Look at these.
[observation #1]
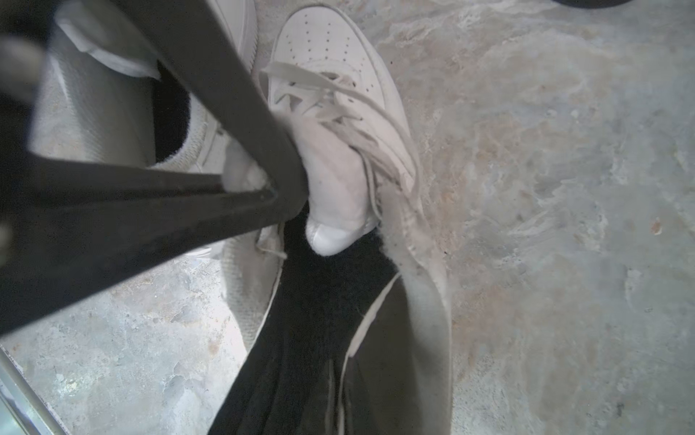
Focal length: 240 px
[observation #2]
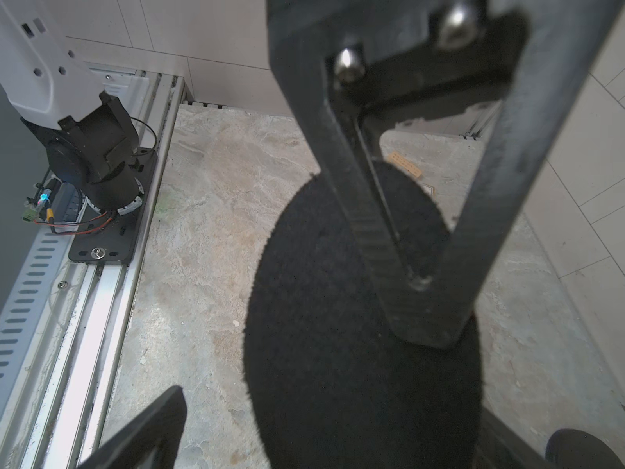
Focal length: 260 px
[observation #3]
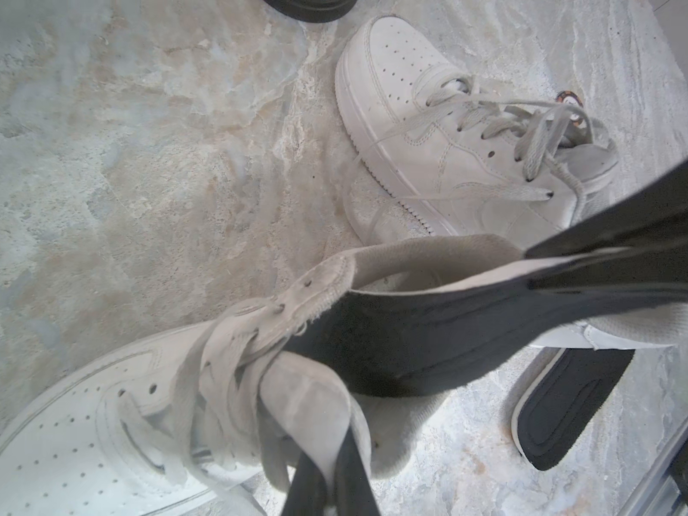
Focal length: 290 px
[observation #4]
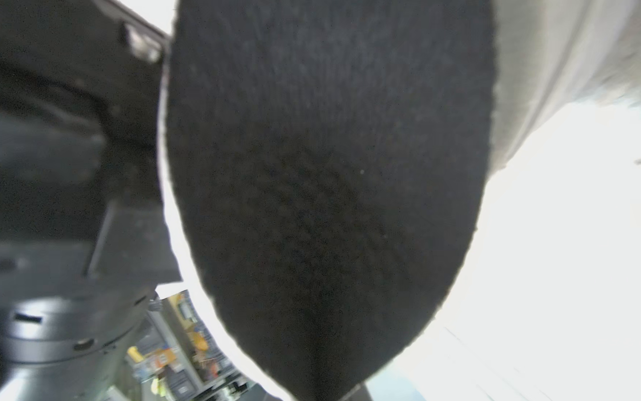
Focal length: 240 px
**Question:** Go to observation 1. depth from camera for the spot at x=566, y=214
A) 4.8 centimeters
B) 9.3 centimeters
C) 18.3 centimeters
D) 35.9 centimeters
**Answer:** C

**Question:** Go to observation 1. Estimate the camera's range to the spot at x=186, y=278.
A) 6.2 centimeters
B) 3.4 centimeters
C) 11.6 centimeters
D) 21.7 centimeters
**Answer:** D

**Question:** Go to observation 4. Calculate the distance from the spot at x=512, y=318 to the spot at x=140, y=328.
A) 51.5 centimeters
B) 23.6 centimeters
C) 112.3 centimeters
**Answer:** B

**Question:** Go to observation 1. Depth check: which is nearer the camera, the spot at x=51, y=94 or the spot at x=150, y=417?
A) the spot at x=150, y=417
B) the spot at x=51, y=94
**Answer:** A

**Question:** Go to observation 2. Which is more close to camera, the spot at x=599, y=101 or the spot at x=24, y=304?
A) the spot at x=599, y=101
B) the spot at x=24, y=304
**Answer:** B

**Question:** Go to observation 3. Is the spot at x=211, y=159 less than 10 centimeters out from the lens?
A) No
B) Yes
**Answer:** A

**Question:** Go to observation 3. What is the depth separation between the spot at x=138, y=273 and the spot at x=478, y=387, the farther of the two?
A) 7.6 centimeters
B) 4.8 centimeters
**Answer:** A

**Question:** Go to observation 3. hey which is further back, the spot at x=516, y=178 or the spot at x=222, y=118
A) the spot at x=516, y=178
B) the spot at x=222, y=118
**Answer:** B

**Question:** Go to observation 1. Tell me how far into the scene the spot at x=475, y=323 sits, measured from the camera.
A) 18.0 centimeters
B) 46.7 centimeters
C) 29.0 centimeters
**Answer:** A

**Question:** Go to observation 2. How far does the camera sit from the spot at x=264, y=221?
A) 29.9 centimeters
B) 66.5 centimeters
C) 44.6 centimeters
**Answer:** C

